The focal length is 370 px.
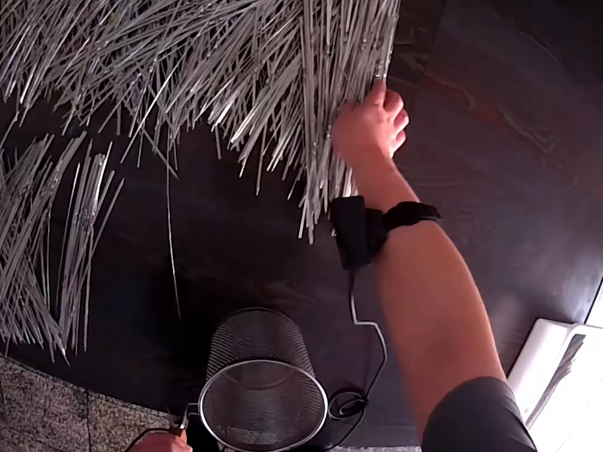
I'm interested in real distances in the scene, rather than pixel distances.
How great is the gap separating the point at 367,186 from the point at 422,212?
0.072 m

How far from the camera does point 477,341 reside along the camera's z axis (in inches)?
10.50

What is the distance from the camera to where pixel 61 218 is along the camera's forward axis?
464mm

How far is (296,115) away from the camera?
492 millimetres

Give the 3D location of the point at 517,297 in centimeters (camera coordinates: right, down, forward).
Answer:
(44.0, 15.0, 65.2)

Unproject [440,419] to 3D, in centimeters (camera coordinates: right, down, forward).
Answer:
(9.9, 14.3, 22.9)

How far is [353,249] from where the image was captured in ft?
1.134

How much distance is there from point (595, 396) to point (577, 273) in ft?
1.171

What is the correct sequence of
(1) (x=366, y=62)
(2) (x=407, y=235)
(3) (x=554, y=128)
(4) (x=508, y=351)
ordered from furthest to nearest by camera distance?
(4) (x=508, y=351) → (3) (x=554, y=128) → (1) (x=366, y=62) → (2) (x=407, y=235)

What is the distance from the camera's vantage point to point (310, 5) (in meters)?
0.452

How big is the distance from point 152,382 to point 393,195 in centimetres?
49.5

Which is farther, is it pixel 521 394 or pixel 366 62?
pixel 521 394

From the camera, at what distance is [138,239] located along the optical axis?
1.603ft

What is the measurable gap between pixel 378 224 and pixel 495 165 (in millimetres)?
357

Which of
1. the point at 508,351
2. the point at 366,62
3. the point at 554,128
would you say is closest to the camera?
the point at 366,62

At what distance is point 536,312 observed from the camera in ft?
2.217

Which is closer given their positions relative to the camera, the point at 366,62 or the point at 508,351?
the point at 366,62

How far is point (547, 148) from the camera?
0.583 meters

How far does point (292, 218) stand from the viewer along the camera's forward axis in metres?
0.519

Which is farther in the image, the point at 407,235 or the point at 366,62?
the point at 366,62

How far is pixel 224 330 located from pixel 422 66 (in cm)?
49.7

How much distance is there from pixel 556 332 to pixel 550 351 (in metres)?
0.043

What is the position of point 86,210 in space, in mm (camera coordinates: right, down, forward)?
(-312, -20, 469)
